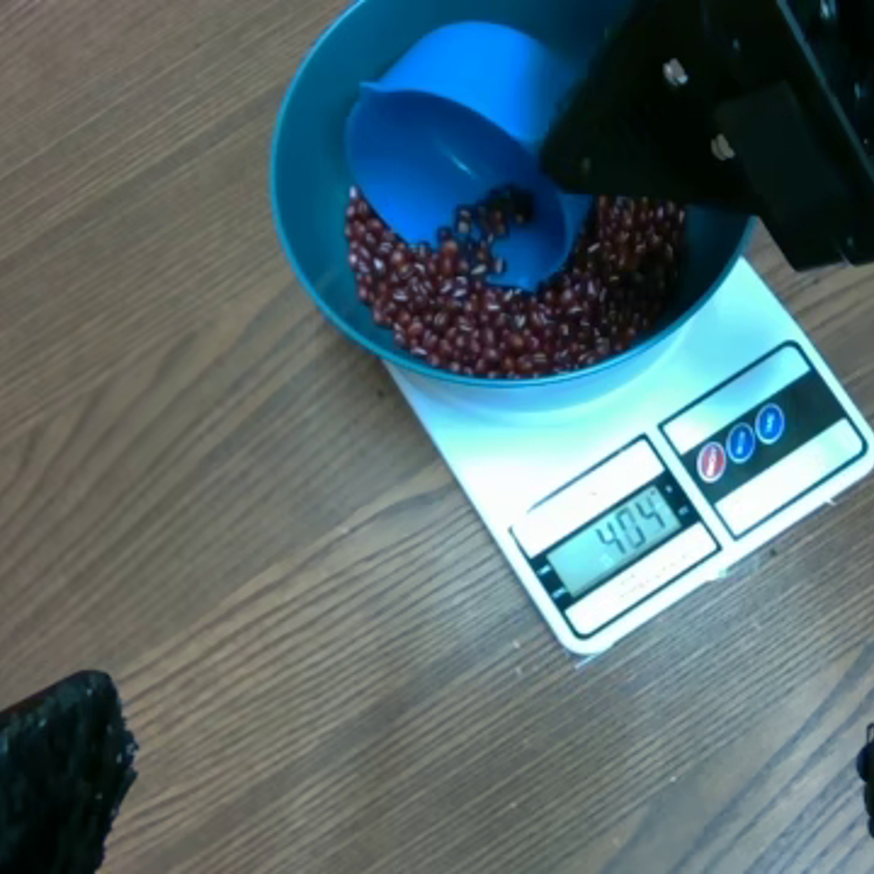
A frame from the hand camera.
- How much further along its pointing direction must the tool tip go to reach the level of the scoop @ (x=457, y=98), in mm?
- 188 millimeters
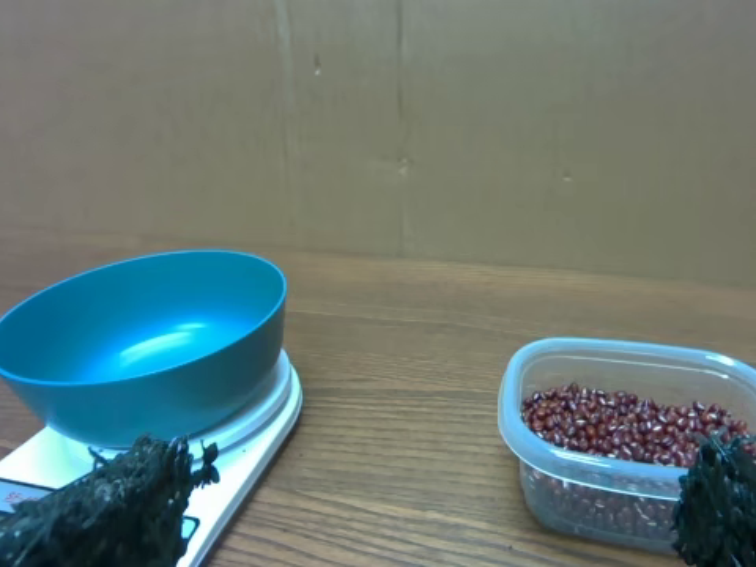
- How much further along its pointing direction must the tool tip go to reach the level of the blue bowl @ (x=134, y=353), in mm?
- 246 millimeters
